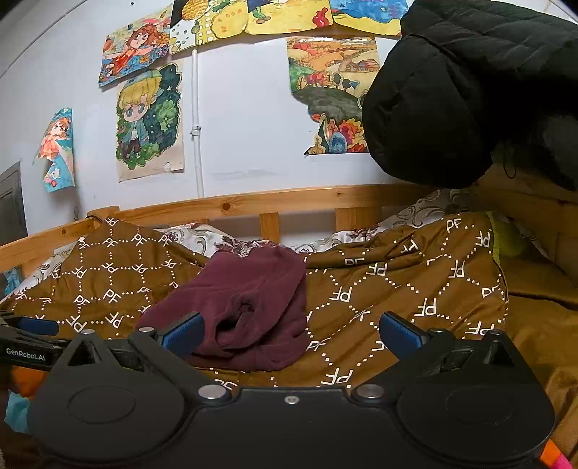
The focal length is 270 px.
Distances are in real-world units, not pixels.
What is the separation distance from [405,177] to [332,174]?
0.283m

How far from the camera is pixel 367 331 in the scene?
33.7 cm

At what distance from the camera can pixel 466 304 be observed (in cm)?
29.7

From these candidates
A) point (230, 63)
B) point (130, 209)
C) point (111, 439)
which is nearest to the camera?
point (111, 439)

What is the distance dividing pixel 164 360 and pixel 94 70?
3.714 feet

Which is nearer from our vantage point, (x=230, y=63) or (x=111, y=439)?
(x=111, y=439)

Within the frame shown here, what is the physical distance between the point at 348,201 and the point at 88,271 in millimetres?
618

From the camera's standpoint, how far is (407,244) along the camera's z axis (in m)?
0.419

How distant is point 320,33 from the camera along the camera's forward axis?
0.599 metres

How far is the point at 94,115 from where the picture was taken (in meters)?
0.677

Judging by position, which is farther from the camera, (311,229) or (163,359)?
(311,229)

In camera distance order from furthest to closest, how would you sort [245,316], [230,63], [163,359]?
[230,63]
[245,316]
[163,359]

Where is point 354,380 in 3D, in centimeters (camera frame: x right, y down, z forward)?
(7.2, 15.2, 27.4)

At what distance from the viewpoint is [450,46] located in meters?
0.291

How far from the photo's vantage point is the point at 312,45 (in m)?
0.612

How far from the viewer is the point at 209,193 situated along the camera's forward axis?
738mm

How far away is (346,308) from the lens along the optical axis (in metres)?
0.405

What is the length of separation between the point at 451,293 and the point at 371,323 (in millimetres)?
124

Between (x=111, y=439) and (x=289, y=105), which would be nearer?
(x=111, y=439)

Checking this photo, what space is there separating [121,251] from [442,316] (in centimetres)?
61.5

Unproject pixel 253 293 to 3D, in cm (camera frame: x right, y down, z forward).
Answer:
(-5.1, 6.2, 35.8)

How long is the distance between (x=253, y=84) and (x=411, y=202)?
0.540m

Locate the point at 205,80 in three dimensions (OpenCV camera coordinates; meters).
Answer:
(-0.252, -0.489, 0.652)
